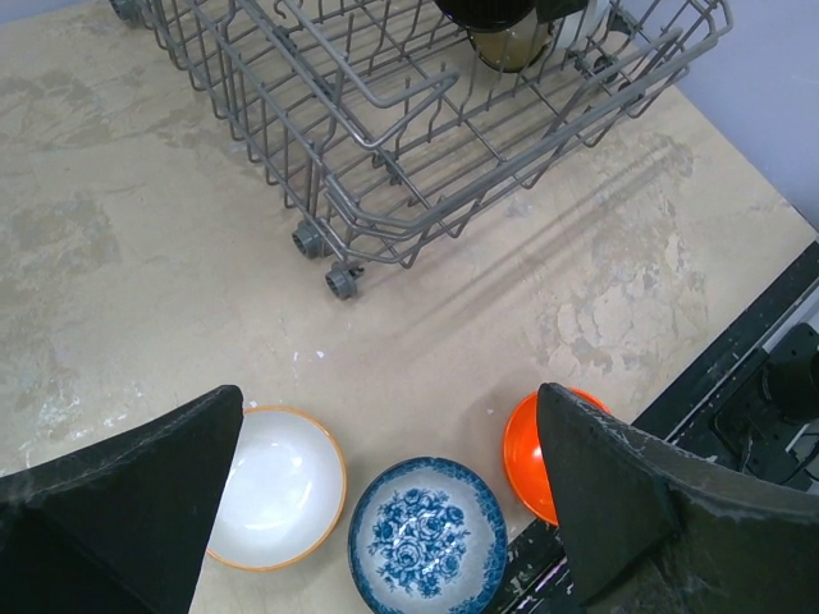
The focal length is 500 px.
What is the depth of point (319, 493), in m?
0.382
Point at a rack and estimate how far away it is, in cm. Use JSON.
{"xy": [385, 165], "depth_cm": 53.6}
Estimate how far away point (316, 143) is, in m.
0.526
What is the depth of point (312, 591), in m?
0.382
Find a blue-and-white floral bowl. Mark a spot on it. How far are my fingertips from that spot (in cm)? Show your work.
Where the fingertips would meet: at (388, 395), depth ≈ 14.8 cm
Blue-and-white floral bowl: at (428, 527), depth ≈ 40.6 cm
Ahead = object depth − fingertip depth = 40.6 − 14.8 = 25.8 cm
Right of the fingertips ≈ 1.8 cm
Down from the fingertips ≈ 15.2 cm
Total distance = √(ahead² + right² + down²) = √(25.8² + 1.8² + 15.2²) = 30.0 cm
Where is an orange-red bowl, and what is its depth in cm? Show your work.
Pixel: (525, 467)
Edge pixels: (517, 408), (534, 513)
Size in the image = √((534 − 517)² + (513 − 408)²) = 106 px
Actual size ≈ 8.3 cm
Distance from the camera = focal length × actual size / size in the image = 500 × 8.3 / 106 = 39.2 cm
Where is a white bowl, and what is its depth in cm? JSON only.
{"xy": [286, 486], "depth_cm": 38.8}
